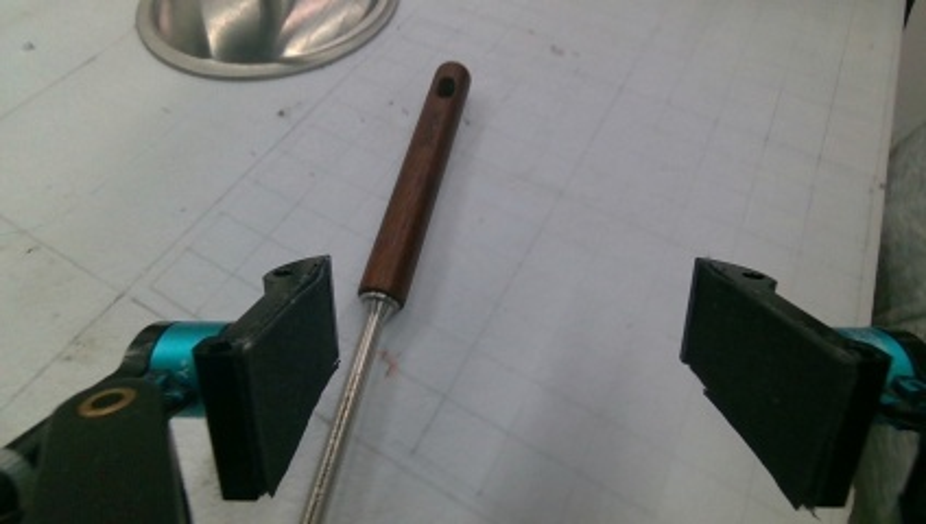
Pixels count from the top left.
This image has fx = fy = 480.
[request] Report the depth value at the handle. Give it in metres.
[reply] 0.165 metres.
[request] width of the handle, in metres?
[reply] 0.015 metres.
[request] Between the thin shaft at [381, 304] and the handle at [389, 265], what's the distance, in metres?
[reply] 0.014 metres.
